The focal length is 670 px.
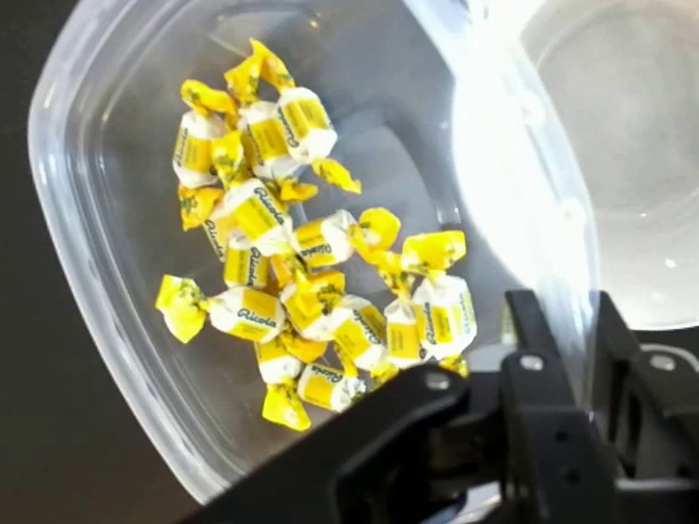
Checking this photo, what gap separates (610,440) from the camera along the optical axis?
0.14 metres

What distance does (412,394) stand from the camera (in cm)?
11.5

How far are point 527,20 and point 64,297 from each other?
293 millimetres

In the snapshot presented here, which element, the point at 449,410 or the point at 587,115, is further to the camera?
the point at 587,115

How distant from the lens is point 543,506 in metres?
0.08

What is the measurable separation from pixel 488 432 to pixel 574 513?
0.04 meters

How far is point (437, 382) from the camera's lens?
118 millimetres

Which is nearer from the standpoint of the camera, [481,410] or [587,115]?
[481,410]

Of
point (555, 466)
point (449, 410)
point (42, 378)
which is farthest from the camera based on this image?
point (42, 378)

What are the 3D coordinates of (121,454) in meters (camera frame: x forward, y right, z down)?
(0.431, -0.138, 0.118)

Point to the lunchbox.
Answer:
(68, 177)

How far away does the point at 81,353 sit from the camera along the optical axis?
0.41m

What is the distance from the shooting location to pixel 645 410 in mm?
117

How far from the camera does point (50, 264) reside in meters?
0.40

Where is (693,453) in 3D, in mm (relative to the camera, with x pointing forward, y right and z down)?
(91, 50, 28)

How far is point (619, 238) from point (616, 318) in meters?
0.20

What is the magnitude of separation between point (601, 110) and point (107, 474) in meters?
0.36

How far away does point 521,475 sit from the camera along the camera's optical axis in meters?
0.09
